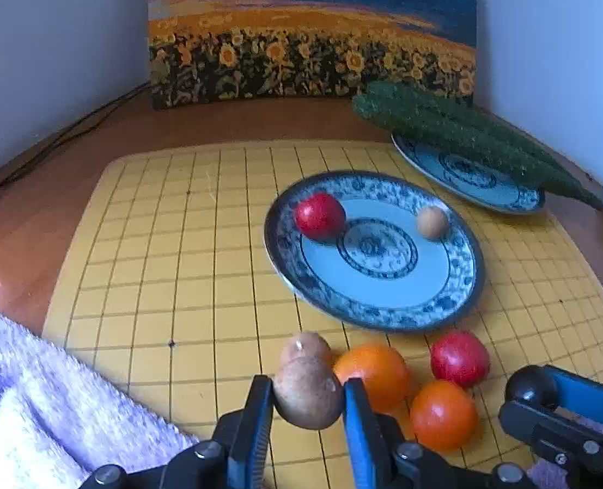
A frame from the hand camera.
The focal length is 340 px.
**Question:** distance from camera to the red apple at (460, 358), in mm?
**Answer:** The depth is 141 millimeters.

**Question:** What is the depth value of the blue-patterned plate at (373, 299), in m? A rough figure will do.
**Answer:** 0.19 meters from the camera.

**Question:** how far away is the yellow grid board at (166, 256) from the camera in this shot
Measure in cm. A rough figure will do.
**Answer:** The camera is 21 centimeters from the yellow grid board at (166, 256).

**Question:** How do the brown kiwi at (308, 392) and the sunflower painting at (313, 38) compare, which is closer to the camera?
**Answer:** Pretty sure it's the brown kiwi.

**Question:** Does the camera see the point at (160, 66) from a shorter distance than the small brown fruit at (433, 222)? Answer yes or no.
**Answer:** No

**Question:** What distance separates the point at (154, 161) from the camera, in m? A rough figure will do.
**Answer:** The point at (154, 161) sits about 0.29 meters away.

